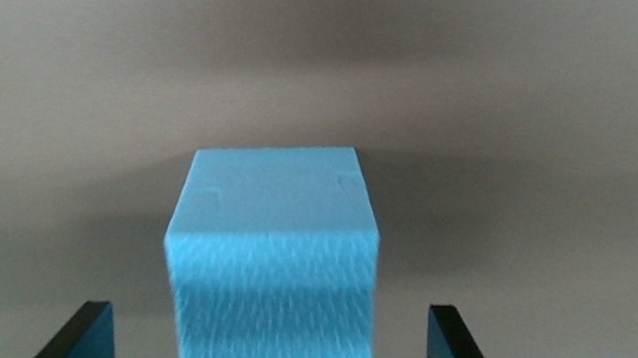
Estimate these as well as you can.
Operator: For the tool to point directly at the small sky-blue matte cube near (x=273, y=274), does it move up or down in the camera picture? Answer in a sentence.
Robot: The answer is up.
